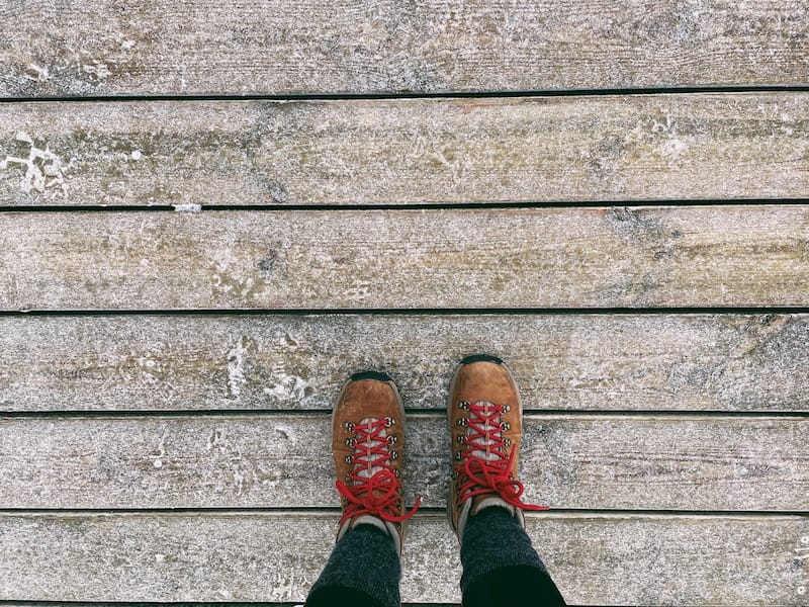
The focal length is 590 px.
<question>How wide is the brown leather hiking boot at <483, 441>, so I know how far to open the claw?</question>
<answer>I'd put it at 9.5 cm.</answer>
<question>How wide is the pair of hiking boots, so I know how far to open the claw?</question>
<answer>I'd put it at 27.6 cm.</answer>
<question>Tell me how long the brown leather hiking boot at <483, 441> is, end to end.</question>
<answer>Best guess, 27.4 cm.</answer>
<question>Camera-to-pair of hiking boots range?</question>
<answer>Close to 87.9 cm.</answer>
